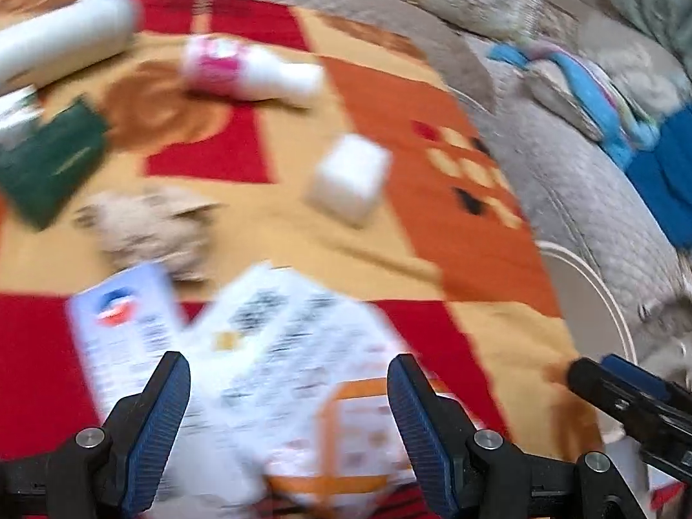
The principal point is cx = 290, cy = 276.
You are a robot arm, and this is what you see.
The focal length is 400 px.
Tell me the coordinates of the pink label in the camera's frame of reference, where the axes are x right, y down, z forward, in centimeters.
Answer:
(-5.5, -15.8, 27.5)
